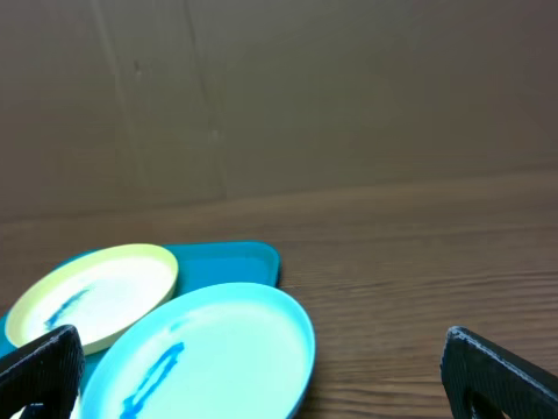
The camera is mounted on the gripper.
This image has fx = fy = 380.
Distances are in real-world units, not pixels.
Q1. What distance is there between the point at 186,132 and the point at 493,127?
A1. About 458 mm

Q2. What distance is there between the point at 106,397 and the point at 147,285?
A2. About 158 mm

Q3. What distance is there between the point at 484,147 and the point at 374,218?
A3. About 211 mm

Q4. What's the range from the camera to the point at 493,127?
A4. About 553 mm

